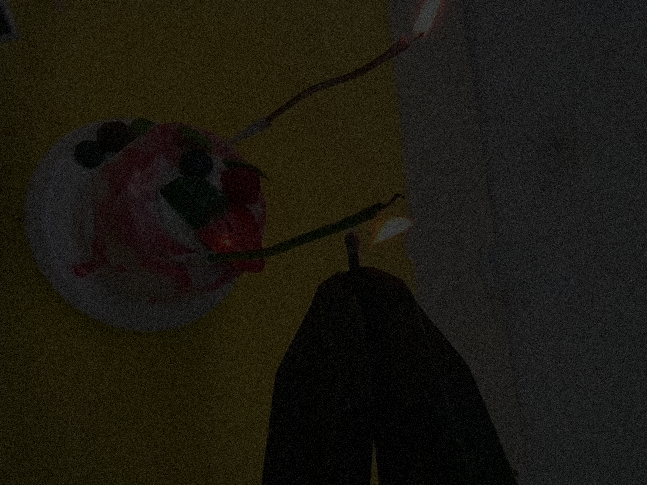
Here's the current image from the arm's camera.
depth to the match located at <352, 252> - 11 cm
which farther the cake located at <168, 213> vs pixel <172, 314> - pixel <172, 314>
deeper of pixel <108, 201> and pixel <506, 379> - pixel <506, 379>
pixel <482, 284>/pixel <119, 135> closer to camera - pixel <119, 135>
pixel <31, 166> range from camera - 20 cm
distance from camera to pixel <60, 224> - 19 cm
